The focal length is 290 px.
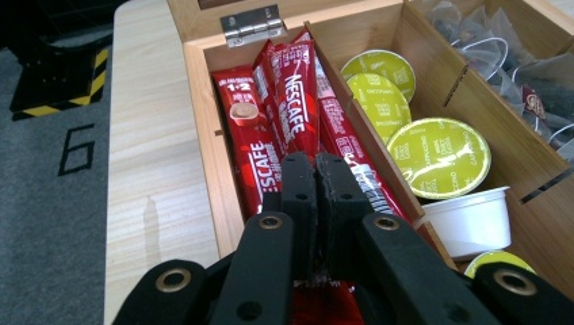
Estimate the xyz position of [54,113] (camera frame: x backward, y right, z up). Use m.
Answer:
(-1.106, -0.879, 0.186)

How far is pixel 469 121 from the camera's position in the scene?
0.548 feet

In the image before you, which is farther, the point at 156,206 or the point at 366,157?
the point at 156,206

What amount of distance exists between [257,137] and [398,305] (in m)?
0.107

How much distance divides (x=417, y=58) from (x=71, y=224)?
101.9 cm

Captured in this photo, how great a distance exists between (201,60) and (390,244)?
0.504 feet

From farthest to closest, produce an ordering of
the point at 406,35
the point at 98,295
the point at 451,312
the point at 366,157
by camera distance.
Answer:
the point at 98,295 > the point at 406,35 > the point at 366,157 > the point at 451,312

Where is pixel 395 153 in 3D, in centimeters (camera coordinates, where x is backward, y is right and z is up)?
(-17.4, 6.6, 0.5)

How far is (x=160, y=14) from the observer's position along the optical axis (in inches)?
13.29

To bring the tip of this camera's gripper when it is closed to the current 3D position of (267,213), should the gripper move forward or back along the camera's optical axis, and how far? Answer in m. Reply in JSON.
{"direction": "back", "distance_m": 0.036}

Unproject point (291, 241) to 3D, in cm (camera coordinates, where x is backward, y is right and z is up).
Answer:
(-6.6, 0.1, -1.8)

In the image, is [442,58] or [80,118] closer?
[442,58]

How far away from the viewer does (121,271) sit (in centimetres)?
18.4

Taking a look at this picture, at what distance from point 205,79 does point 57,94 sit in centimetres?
131.8

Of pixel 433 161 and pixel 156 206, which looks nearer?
pixel 433 161

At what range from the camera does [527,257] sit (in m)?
0.154

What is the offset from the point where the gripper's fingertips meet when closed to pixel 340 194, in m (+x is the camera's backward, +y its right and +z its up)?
(0.032, 0.004, -0.002)

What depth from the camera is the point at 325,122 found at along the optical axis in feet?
0.462

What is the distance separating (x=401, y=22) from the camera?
20.1 cm

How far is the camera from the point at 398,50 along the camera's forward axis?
212 millimetres

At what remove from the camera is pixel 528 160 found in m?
0.139

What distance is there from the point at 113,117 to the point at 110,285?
14.4 centimetres

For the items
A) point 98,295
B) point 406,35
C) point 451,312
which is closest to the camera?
point 451,312

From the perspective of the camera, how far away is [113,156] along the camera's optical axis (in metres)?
0.232

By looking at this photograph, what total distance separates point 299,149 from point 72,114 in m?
1.280

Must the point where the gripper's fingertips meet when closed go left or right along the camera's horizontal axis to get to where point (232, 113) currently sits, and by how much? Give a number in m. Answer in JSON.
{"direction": "left", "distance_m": 0.040}

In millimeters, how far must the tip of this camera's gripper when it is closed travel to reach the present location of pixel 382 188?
34
